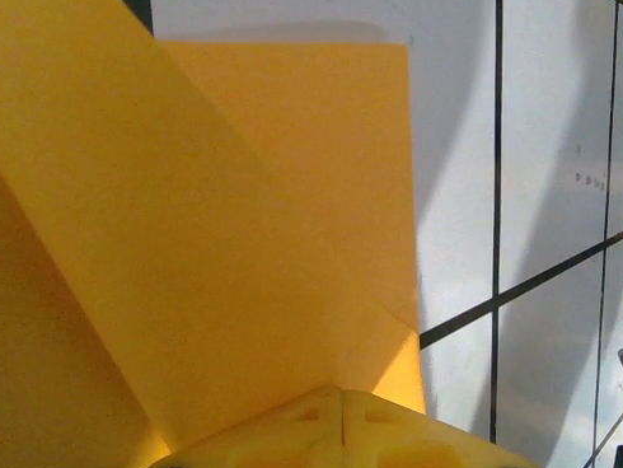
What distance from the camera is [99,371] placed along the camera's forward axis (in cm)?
6.5

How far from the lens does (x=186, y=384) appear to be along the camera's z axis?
7.1cm

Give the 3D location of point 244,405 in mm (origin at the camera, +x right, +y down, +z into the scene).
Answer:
(-10, 27, 78)

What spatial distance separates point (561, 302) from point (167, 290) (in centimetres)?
15.8

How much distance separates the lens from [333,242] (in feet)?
0.300

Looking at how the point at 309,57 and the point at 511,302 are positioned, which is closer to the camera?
the point at 309,57

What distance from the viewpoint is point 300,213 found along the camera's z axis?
8.4cm

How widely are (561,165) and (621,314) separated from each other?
115 millimetres

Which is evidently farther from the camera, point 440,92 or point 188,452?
point 440,92

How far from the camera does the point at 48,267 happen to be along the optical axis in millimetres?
59

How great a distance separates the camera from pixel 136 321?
65 millimetres

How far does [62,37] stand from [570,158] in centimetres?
16.5

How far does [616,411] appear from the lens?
0.247 m

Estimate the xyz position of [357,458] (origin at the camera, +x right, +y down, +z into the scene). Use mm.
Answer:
(6, 30, 67)

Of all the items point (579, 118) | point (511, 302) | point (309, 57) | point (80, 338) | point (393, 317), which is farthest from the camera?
point (579, 118)

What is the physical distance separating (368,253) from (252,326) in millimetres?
32

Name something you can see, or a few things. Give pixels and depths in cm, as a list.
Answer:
- paper (242, 218): 7.5 cm

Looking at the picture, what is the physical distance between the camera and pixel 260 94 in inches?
3.09
